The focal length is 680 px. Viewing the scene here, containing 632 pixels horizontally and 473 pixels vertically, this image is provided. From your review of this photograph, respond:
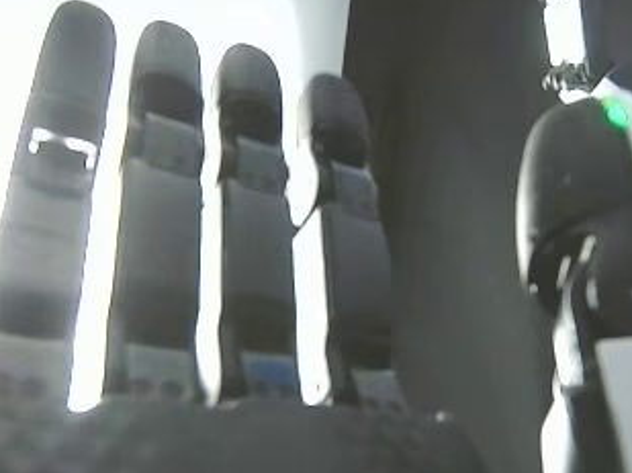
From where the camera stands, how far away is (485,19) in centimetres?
108.3

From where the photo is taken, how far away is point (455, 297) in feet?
3.84

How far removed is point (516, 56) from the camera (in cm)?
106.9

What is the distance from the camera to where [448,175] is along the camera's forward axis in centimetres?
114.3

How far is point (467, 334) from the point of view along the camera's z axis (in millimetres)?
1173

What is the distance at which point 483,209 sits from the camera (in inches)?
44.29

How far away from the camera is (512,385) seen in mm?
1157

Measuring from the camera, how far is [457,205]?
1.14 m

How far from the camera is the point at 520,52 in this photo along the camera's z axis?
1.06 metres
